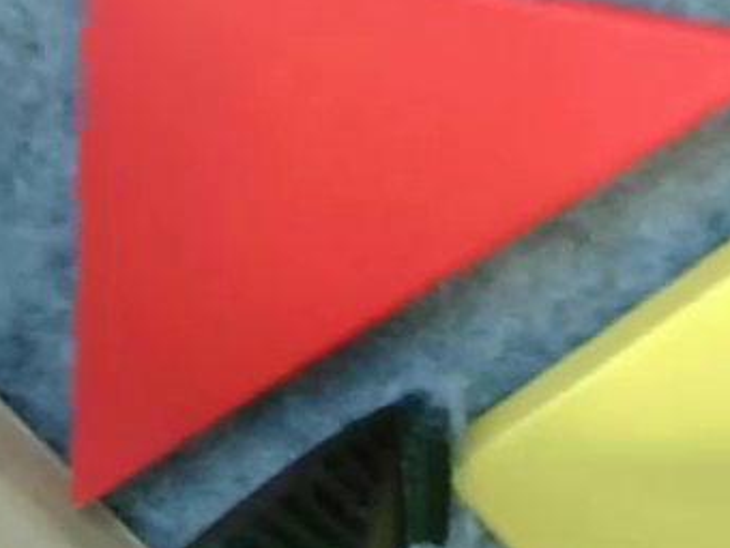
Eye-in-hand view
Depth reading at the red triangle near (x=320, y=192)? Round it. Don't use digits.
four inches
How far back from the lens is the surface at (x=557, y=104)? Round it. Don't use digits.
four inches
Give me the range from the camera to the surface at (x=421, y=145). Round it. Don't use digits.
four inches
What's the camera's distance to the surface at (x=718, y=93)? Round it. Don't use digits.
three inches
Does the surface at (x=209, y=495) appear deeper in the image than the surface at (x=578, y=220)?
yep
